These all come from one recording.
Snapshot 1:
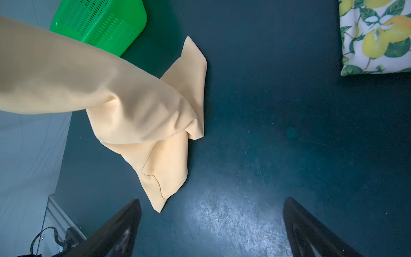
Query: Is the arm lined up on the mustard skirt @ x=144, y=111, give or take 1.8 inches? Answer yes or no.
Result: No
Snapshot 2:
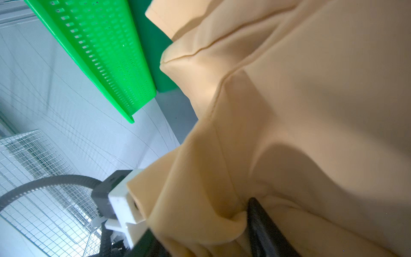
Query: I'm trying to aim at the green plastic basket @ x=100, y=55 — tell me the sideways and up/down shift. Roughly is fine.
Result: 6 inches to the left and 3 inches up, roughly.
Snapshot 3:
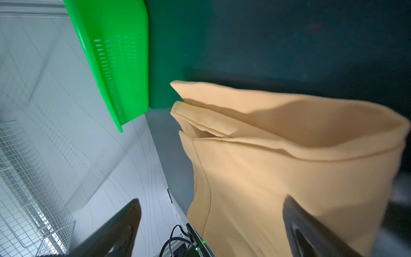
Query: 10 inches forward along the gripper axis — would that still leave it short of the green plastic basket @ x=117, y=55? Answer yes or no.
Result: No
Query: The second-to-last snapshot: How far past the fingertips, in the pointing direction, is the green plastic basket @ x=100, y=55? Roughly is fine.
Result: I'd say 7 inches.
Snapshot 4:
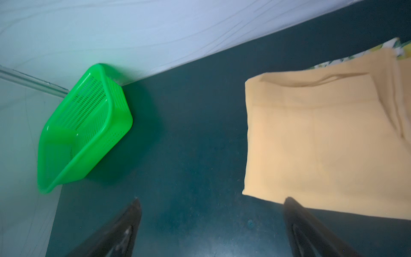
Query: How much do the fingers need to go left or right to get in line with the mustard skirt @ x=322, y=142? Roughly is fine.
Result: Around 7 inches to the right.
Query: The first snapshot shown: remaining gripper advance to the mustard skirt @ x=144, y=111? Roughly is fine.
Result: 4 inches in the pointing direction.
